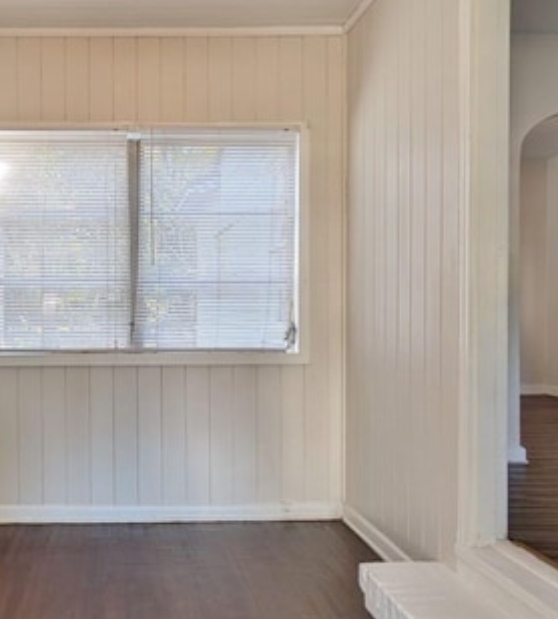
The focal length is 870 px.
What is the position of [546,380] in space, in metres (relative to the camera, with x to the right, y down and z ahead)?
(2.96, 0.86, 10.34)

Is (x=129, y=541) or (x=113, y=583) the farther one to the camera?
(x=129, y=541)

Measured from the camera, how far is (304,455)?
16.6 feet

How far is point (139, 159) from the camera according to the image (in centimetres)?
498

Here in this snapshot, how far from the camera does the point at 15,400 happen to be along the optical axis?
15.6ft

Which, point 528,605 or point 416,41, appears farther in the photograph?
point 416,41

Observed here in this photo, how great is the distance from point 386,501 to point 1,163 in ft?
9.11

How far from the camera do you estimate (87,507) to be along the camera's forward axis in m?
4.79

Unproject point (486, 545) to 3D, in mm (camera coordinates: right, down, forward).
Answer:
(746, 863, 3198)

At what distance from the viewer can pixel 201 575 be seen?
3.81m

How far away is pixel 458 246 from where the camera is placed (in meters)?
3.42

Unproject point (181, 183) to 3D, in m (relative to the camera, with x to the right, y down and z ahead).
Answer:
(-0.56, -0.69, 5.03)

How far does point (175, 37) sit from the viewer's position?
5105 millimetres

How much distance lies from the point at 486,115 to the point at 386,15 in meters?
1.39

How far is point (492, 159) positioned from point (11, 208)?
8.82 ft

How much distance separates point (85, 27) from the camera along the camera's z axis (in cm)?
495

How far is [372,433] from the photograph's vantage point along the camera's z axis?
14.9 feet

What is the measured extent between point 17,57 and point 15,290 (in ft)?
4.19

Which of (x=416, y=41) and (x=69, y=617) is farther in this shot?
(x=416, y=41)

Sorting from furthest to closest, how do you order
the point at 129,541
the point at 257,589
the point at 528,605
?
1. the point at 129,541
2. the point at 257,589
3. the point at 528,605

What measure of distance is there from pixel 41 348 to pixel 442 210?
2362 mm

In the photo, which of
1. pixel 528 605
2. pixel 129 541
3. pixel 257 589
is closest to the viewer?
pixel 528 605

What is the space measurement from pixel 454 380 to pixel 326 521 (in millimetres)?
1847
